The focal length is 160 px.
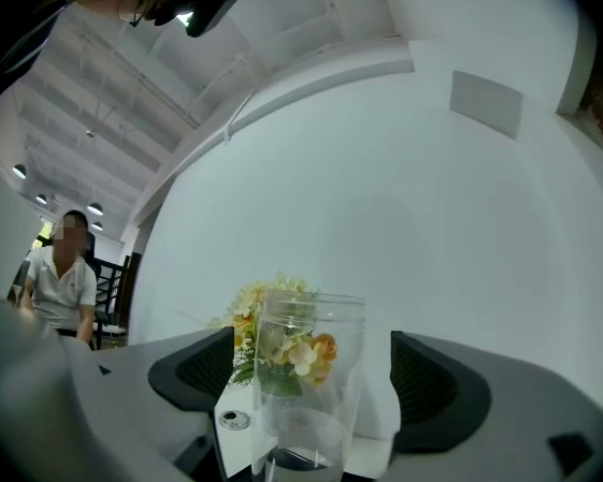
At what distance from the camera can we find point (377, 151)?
1.340 feet

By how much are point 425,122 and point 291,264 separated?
597 mm

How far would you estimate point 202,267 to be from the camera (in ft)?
1.920

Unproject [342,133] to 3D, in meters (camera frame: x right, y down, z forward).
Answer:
(0.141, -0.384, 0.507)

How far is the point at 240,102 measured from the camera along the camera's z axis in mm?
1354

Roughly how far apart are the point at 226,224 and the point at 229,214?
0.160ft

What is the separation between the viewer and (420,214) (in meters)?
0.296

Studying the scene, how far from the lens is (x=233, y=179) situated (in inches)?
28.71

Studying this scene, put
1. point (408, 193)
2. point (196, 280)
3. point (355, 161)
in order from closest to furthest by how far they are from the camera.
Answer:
point (408, 193) → point (355, 161) → point (196, 280)

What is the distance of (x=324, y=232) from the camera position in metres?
0.393

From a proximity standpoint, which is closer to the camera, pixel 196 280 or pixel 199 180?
pixel 196 280

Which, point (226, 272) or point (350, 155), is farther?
point (226, 272)

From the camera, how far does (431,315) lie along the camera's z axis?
223 mm

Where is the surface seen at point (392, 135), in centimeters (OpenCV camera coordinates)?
(27.4, -32.5, 40.4)

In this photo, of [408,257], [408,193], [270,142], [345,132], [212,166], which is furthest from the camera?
[212,166]

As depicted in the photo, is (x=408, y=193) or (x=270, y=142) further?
(x=270, y=142)

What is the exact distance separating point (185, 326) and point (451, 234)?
2.897ft

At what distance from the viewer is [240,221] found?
22.41 inches

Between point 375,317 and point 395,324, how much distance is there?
0.039 m

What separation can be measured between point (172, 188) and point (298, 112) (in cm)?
154.4

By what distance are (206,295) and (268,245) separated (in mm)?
305

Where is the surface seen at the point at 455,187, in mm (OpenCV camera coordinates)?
(347, -126, 272)

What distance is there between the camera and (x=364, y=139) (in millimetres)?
450
